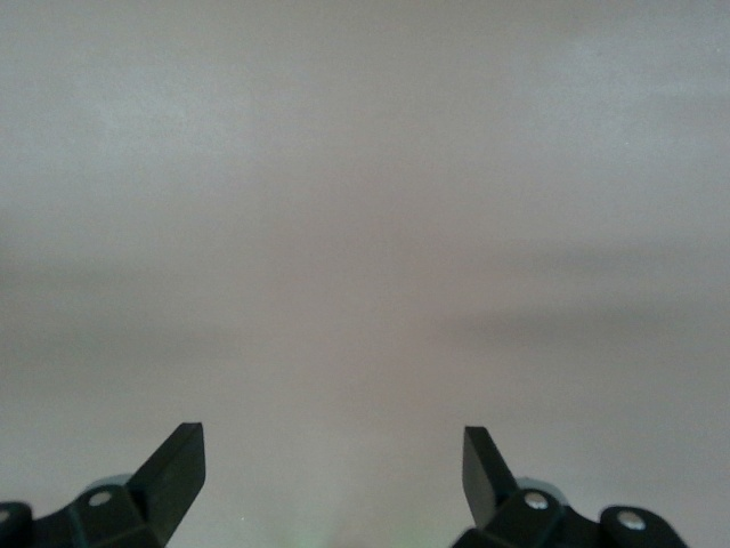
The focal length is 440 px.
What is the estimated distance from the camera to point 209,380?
565 mm

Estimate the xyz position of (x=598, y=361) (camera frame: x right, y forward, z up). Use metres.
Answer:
(0.284, 0.541, -0.105)

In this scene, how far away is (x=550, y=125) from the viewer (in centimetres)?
48.2

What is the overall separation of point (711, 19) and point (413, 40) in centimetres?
30.6

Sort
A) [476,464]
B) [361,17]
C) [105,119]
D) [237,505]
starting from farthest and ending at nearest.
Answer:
[237,505], [105,119], [361,17], [476,464]

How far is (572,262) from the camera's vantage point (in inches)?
20.28

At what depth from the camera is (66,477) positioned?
1.988 feet

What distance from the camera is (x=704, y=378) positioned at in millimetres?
540

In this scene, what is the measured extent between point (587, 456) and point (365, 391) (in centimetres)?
30.3

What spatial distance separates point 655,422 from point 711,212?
26.6 centimetres

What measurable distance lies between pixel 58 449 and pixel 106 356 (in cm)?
16.2

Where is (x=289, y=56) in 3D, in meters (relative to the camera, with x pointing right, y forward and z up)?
(-0.085, 0.475, 0.237)

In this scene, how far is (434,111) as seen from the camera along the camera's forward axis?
48.3 centimetres

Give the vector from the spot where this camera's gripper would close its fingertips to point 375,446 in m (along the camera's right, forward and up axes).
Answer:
(0.021, 0.414, -0.165)

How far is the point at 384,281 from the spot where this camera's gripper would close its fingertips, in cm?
37.0

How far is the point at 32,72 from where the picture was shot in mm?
488

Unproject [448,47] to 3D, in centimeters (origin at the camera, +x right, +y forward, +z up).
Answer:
(8.6, 46.8, 24.4)

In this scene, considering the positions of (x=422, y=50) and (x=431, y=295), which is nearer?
(x=422, y=50)

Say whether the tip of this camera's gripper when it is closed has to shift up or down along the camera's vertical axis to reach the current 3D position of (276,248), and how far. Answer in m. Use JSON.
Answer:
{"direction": "up", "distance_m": 0.092}

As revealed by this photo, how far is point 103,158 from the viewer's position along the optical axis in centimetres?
50.7

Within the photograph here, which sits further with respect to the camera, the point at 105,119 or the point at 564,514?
the point at 105,119

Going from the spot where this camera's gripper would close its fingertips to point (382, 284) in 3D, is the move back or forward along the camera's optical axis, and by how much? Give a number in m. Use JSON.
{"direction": "forward", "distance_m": 0.365}

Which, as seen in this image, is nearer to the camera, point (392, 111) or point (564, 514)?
point (564, 514)

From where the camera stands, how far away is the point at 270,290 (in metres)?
0.535

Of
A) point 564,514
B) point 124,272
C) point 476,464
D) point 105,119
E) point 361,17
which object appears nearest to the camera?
point 564,514

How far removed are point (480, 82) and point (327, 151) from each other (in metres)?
0.182

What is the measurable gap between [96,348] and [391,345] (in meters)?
0.378
